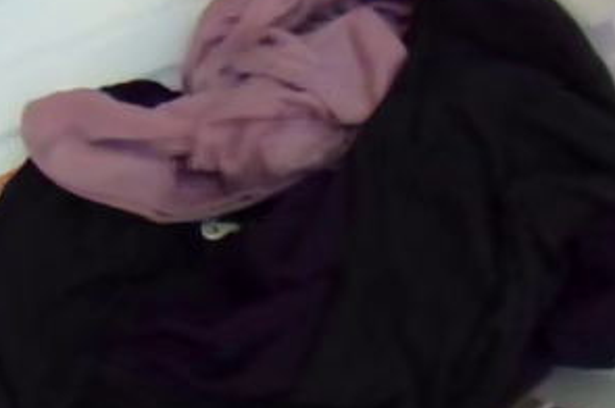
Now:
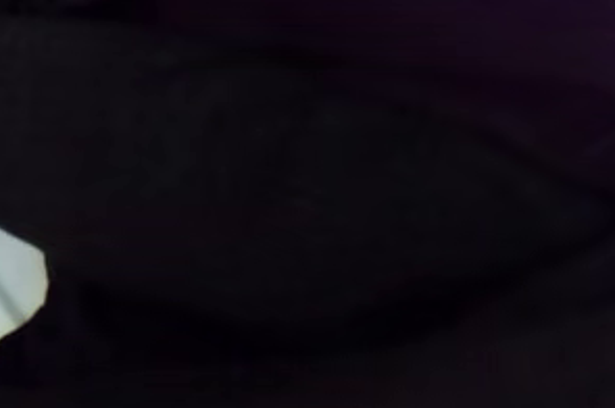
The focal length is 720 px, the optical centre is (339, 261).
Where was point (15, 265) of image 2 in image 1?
out of view
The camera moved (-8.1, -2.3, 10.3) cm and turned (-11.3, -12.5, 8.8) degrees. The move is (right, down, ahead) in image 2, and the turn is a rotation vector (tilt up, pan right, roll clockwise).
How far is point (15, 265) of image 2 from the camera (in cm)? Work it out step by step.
In image 1: out of view, so can't triangulate
Estimated depth ≈ 27.2 cm
